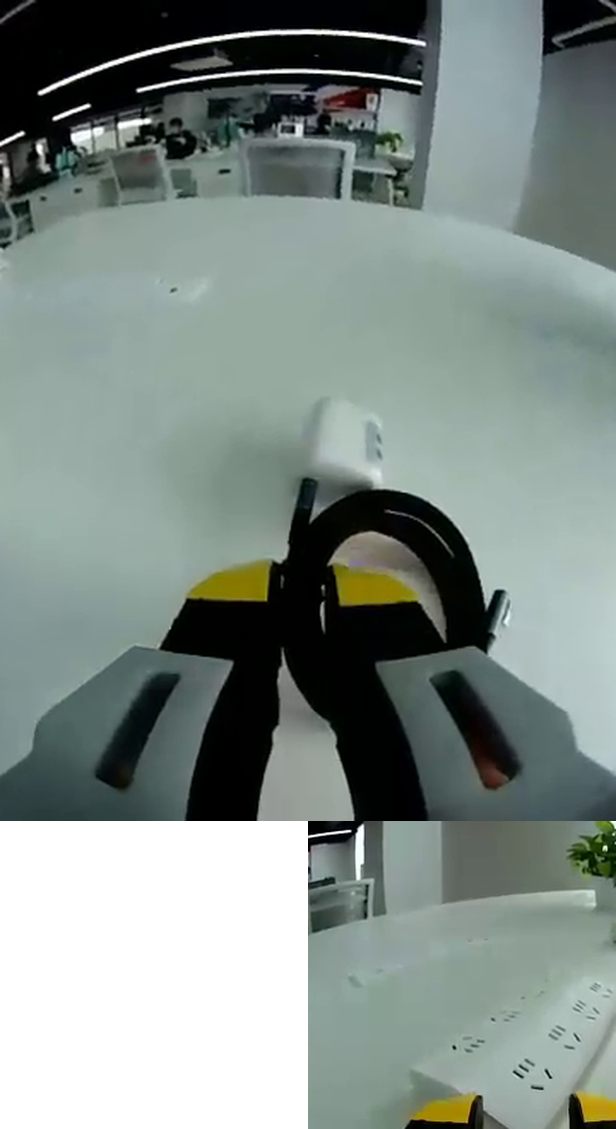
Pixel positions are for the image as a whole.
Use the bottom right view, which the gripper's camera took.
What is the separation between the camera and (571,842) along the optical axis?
81.77 inches

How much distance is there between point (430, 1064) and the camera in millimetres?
164

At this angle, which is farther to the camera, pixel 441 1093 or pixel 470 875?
pixel 470 875

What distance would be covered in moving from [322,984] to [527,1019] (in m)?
0.33

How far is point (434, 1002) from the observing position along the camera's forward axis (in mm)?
298

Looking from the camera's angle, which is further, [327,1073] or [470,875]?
[470,875]

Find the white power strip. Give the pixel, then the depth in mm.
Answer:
[521, 1053], 162 mm

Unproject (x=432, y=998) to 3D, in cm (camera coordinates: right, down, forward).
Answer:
(-3.5, 2.7, 31.1)

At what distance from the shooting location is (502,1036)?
0.18 metres

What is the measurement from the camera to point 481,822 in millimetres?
2831

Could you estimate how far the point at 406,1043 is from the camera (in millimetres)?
231

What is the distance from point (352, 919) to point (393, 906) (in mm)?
1287

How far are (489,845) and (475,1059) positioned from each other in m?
3.13

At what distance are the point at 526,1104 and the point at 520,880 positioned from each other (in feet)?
9.27

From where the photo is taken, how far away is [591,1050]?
173 millimetres

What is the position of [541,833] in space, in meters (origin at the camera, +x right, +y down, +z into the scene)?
(0.732, -1.429, 2.281)

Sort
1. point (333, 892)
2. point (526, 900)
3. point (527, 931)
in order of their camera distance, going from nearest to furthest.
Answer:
point (527, 931), point (526, 900), point (333, 892)

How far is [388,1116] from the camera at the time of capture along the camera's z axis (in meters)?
0.15
